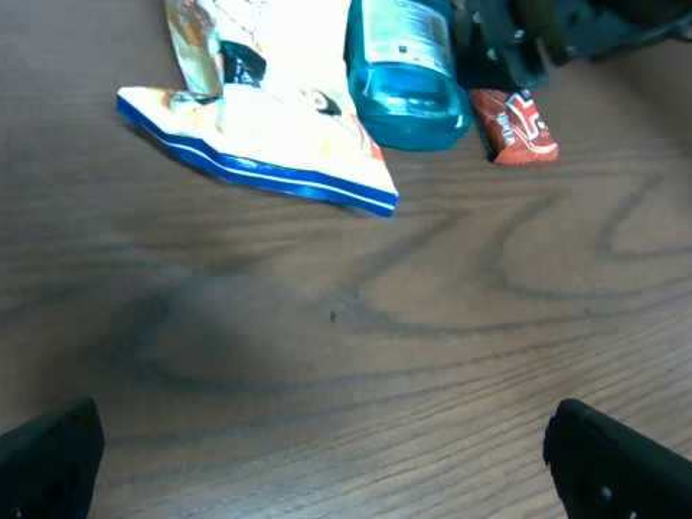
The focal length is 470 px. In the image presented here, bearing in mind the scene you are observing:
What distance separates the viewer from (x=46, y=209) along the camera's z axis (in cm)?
20.9

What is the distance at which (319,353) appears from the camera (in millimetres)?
228

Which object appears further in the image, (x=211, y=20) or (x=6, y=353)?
(x=211, y=20)

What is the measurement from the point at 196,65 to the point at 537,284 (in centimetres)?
23.5

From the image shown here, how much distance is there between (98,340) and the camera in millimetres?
196

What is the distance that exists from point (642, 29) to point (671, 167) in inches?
8.10

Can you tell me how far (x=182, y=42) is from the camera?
253 millimetres

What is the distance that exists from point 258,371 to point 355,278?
0.233 ft

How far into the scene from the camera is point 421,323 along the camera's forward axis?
254 mm

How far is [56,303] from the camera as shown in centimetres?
19.6

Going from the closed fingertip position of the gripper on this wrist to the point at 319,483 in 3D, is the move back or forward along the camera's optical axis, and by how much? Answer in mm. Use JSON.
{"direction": "forward", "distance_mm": 111}

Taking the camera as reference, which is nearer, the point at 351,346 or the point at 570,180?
the point at 351,346

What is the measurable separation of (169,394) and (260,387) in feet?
0.130

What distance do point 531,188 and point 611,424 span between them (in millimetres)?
266

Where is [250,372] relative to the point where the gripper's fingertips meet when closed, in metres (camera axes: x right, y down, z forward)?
(-0.039, 0.018, 0.119)

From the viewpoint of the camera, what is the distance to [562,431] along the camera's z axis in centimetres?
9.2

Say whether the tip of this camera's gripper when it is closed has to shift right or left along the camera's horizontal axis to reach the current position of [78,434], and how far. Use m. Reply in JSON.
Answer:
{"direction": "left", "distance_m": 0.047}

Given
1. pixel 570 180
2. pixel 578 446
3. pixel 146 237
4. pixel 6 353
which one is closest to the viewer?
pixel 578 446

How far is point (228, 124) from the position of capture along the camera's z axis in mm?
207

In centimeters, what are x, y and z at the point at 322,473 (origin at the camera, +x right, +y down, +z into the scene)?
(-1.1, 9.6, 20.8)

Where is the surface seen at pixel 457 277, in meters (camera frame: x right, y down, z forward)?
(0.064, 0.010, 0.274)

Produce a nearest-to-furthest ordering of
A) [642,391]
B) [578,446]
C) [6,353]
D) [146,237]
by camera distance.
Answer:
[578,446] < [6,353] < [146,237] < [642,391]

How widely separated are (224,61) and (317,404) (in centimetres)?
17.4

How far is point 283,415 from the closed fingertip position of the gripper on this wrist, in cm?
12.4

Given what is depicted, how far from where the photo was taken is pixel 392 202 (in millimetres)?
258

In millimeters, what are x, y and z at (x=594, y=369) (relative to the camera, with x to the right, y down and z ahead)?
(147, 65, 282)
